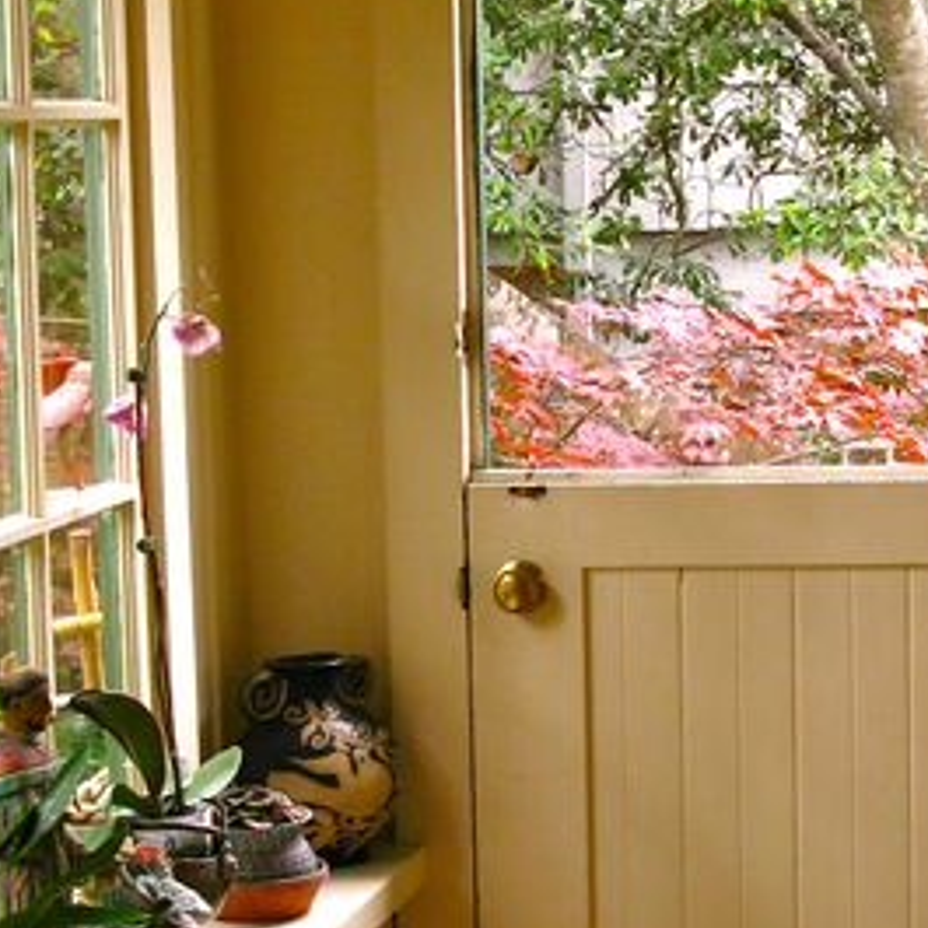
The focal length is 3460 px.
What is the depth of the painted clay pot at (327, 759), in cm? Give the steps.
Edge pixels: (331, 652), (331, 868)
Real span ~ 29.6 cm
Span in the image = 868 - 652 = 216 px
Distance from the camera = focal length * real span / span in the image = 3460 * 29.6 / 216 = 474.1 cm
